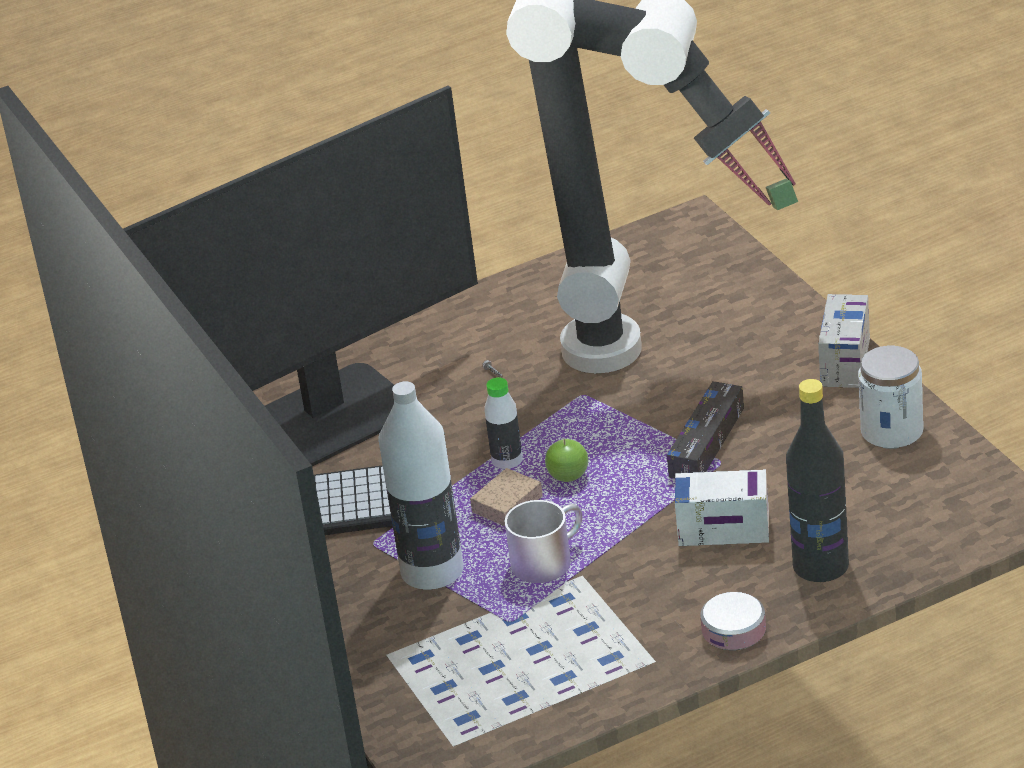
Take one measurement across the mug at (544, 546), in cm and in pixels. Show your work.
Real size ≈ 11.4 cm
Edges: (544, 500), (544, 582)
Size in pixels = 582 − 500 = 82 px
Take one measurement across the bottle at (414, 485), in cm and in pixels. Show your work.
Real size ≈ 8.6 cm
Edges: (387, 490), (450, 480)
Size in pixels = √((450 − 387)² + (490 − 480)²) = 64 px
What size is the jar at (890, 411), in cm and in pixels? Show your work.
Real size ≈ 14.5 cm
Edges: (888, 346), (892, 448)
Size in pixels = √((892 − 888)² + (448 − 346)²) = 102 px
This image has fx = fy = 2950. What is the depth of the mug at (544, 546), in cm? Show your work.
Depth = focal length × real size / size in pixels = 2950 × 11.4 / 82 = 410.1 cm
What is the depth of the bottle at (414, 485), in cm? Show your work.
Depth = focal length × real size / size in pixels = 2950 × 8.6 / 64 = 396.4 cm
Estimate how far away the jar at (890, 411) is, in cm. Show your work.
Depth = focal length × real size / size in pixels = 2950 × 14.5 / 102 = 419.4 cm
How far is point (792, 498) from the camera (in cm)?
391.4
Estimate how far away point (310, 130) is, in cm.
684.1
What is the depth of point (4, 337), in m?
6.28
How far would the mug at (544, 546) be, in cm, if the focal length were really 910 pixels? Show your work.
Depth = focal length × real size / size in pixels = 910 × 11.4 / 82 = 126.5 cm
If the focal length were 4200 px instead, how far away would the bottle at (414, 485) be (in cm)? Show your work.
Depth = focal length × real size / size in pixels = 4200 × 8.6 / 64 = 564.4 cm
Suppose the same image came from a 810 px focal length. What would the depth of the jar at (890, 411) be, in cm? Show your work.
Depth = focal length × real size / size in pixels = 810 × 14.5 / 102 = 115.1 cm
